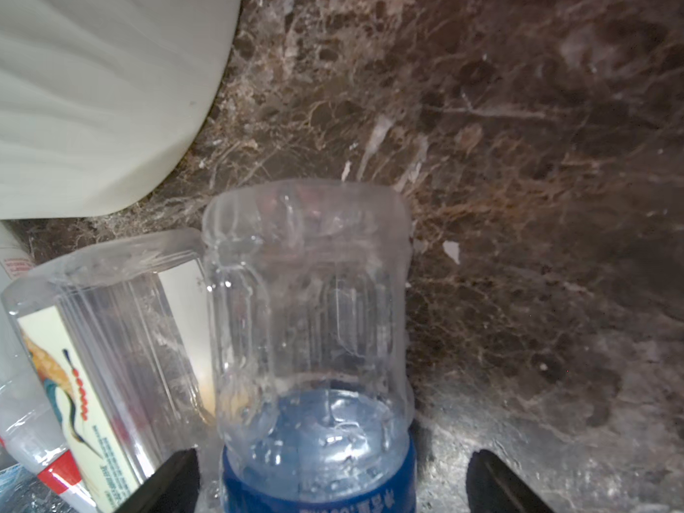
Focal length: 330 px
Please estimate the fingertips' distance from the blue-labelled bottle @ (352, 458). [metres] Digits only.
0.014
